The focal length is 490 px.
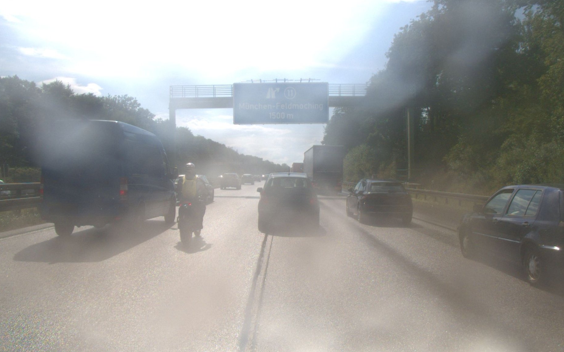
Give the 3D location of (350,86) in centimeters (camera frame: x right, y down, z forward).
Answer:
(588, -736, 4250)

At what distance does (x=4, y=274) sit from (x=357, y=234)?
319 inches

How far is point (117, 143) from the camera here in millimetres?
10969

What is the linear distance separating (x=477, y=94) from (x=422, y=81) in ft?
18.1

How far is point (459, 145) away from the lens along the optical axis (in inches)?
1485

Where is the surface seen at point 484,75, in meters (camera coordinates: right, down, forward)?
(19.25, -9.10, 46.57)

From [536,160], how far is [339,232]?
15120 millimetres

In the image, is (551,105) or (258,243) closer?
(258,243)

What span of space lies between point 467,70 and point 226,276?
43.2 metres

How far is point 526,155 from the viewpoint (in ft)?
86.7

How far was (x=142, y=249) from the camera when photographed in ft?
32.9

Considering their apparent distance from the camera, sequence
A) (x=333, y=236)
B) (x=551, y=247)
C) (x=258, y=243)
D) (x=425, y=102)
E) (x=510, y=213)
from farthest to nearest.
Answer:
(x=425, y=102)
(x=333, y=236)
(x=258, y=243)
(x=510, y=213)
(x=551, y=247)

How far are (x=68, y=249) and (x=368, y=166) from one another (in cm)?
6214

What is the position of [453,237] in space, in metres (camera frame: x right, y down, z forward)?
(4.40, 1.49, 12.59)

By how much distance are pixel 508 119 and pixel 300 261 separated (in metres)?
27.2

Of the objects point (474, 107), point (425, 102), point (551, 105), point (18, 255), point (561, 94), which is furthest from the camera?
point (425, 102)

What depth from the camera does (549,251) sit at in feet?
22.1

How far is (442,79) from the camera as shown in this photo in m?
45.1

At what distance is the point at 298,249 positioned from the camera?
1034 cm

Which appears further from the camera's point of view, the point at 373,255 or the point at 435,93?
the point at 435,93

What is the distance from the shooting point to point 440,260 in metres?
9.05

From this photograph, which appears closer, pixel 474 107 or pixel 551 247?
pixel 551 247

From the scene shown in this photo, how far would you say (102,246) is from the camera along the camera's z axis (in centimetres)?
1037
